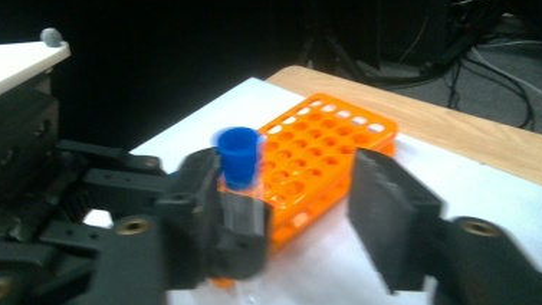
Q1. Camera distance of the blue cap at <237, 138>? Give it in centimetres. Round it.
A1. 11 centimetres.

